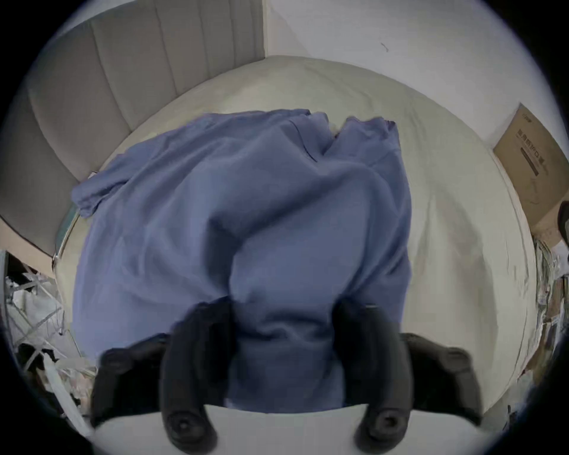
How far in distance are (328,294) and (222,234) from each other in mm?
97

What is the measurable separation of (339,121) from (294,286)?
218 mm

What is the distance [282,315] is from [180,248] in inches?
4.21

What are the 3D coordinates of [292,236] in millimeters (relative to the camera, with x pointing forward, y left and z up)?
(132, -6, -7)

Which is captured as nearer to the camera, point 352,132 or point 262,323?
point 262,323

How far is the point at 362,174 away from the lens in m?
0.148

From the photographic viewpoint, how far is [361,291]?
131 mm

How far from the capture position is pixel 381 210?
0.145m

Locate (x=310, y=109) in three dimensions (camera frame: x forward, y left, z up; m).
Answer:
(0.209, -0.039, 0.177)

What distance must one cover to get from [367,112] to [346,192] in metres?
0.203

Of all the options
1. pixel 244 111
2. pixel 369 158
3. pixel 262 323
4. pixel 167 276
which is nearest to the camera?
pixel 262 323

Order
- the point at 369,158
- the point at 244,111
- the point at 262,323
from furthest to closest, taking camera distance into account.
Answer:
1. the point at 244,111
2. the point at 369,158
3. the point at 262,323

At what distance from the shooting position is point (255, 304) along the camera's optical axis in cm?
11.6

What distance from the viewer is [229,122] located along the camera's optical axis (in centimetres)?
22.6

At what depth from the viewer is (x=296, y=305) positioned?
0.113m

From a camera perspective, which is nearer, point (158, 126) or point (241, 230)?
point (241, 230)

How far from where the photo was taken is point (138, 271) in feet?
0.463

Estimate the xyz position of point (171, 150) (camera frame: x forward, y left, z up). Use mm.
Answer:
(199, 171, 118)

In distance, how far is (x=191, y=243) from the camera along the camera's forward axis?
0.430ft

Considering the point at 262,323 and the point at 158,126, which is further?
the point at 158,126

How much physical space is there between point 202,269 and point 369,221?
150 mm

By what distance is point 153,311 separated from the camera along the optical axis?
132 millimetres

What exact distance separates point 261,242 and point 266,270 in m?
0.024
